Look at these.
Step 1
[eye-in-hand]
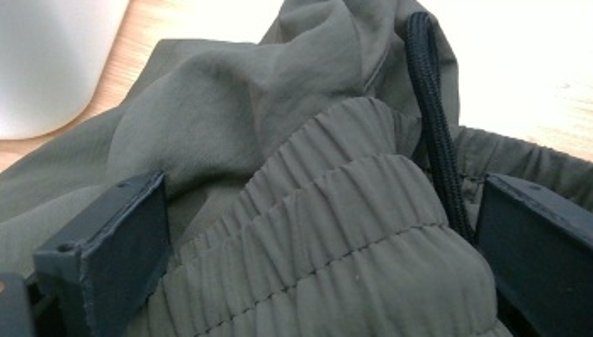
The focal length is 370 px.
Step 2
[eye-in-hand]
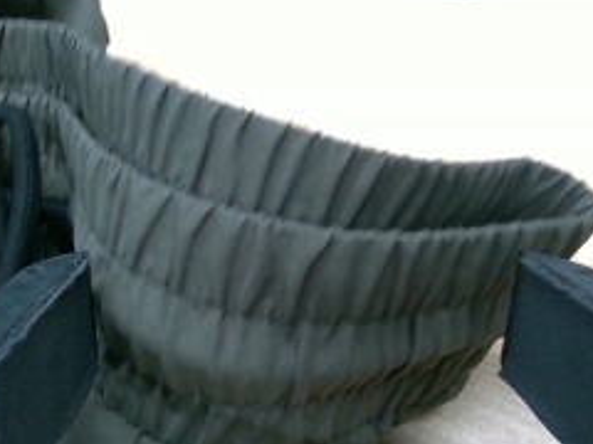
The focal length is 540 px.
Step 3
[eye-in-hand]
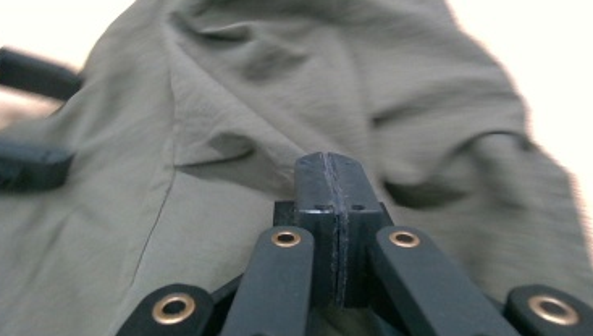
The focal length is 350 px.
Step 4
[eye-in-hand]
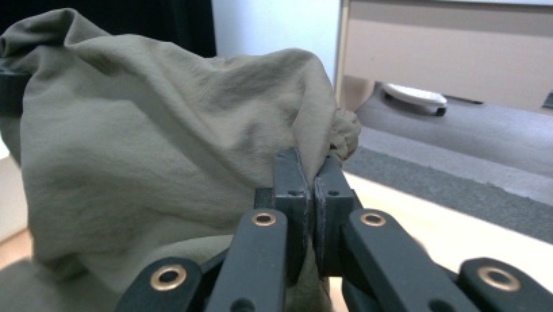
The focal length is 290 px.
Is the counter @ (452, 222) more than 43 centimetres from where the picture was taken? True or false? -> False
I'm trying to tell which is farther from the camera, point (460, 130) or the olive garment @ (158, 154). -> Point (460, 130)
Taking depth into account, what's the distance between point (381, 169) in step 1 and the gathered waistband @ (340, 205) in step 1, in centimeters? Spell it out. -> One centimetre
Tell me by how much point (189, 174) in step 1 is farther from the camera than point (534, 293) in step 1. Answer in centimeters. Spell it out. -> Three centimetres
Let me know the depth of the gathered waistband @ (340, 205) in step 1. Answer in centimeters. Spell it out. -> Seven centimetres
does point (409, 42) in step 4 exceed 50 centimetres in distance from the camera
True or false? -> True
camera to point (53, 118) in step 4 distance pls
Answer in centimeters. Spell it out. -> Fourteen centimetres
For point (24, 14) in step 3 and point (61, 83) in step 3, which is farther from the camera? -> Point (24, 14) in step 3
